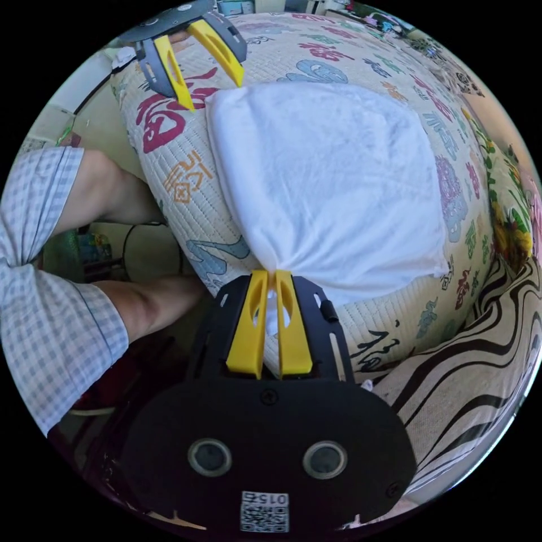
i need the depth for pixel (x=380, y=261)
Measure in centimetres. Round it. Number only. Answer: 18
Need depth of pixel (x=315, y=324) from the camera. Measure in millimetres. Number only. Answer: 76
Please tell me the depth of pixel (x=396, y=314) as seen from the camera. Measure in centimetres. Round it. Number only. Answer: 21
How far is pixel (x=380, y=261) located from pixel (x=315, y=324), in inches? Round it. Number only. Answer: 6
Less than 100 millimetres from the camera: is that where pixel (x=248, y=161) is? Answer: No.
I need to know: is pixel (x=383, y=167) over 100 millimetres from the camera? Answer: Yes.
